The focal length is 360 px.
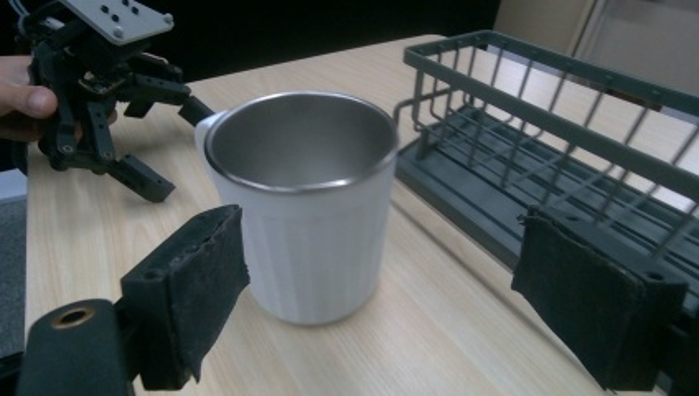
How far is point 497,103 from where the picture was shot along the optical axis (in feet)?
0.67

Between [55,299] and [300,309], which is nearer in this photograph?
[300,309]

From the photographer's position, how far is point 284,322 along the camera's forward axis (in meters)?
0.20

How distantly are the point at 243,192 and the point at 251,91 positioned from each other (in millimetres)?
331

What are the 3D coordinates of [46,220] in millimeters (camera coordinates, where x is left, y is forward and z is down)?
(220, 260, 16)

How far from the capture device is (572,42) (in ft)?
4.84

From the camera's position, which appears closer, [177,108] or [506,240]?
[506,240]

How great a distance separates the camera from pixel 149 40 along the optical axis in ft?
0.85

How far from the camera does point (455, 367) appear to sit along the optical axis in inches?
7.27

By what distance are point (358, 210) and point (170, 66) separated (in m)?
0.27

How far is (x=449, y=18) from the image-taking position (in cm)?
123.0

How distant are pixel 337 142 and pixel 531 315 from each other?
5.94 inches

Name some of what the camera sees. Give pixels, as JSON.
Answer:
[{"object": "basket", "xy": [569, 155]}]

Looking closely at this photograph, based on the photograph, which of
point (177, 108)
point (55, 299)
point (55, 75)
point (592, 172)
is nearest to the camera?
point (55, 299)

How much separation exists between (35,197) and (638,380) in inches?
14.57

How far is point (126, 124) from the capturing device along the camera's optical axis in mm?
368

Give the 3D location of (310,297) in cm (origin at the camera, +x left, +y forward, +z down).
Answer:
(1.9, 17.8, 5.0)

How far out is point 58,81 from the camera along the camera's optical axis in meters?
0.24
